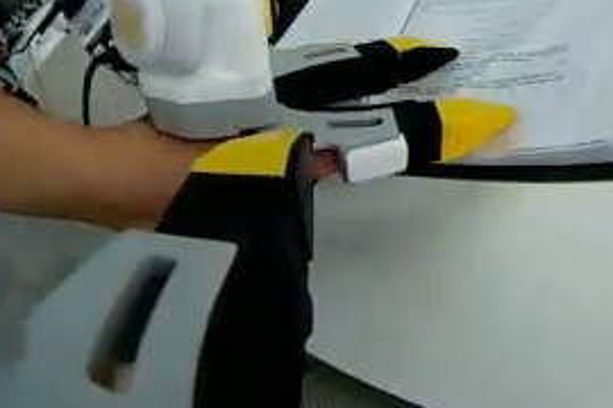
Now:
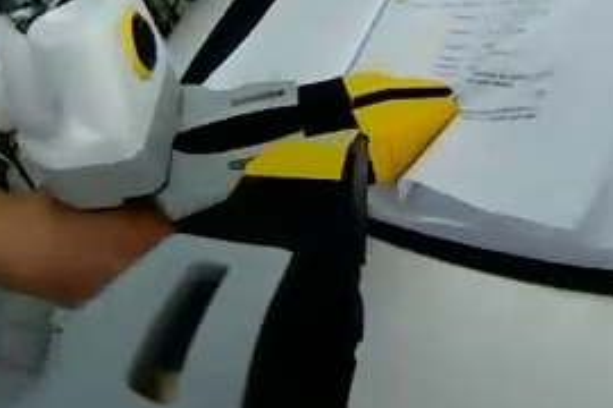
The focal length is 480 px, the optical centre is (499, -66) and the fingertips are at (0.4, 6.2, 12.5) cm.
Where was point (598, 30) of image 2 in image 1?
[587, 31]
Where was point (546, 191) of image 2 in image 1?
[552, 144]
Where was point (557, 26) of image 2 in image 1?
[555, 26]
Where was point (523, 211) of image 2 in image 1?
[533, 154]
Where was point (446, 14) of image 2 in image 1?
[464, 18]
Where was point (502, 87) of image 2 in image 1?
[515, 65]
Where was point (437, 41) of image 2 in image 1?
[459, 36]
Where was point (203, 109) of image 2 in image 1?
[281, 64]
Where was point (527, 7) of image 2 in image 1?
[532, 11]
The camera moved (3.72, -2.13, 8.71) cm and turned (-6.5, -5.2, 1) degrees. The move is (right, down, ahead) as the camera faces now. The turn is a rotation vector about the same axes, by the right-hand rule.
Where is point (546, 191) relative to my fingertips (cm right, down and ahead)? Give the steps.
Match in image 1: (552, 144)
Lens distortion: too large to triangulate
Depth ≈ 14.9 cm
Right of the camera ≈ 1.6 cm
Down from the camera ≈ 8.9 cm
From the fingertips = (right, down, depth) - fingertips = (1.6, 8.9, 14.9) - (0.4, 6.2, 12.5) = (1.2, 2.7, 2.4) cm
Between the fingers? no
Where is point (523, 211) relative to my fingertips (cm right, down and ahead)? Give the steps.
Match in image 1: (533, 154)
Lens distortion: too large to triangulate
Depth ≈ 14.6 cm
Right of the camera ≈ 0.8 cm
Down from the camera ≈ 9.6 cm
From the fingertips = (right, down, depth) - fingertips = (0.8, 9.6, 14.6) - (0.4, 6.2, 12.5) = (0.4, 3.4, 2.1) cm
Between the fingers? no
